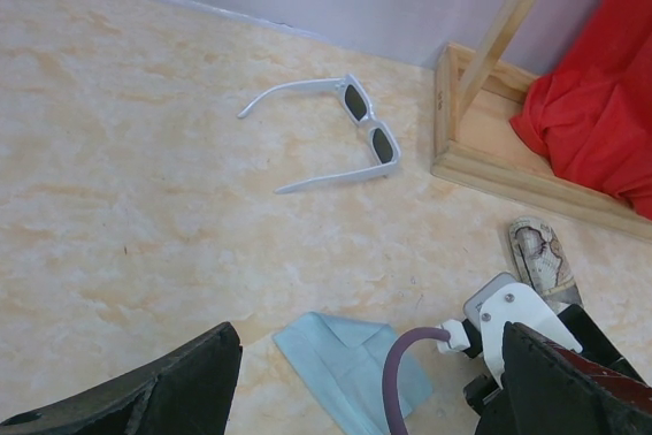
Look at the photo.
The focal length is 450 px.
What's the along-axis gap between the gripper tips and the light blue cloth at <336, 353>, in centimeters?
About 13.9 cm
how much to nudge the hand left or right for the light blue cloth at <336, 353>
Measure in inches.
1.3 in left
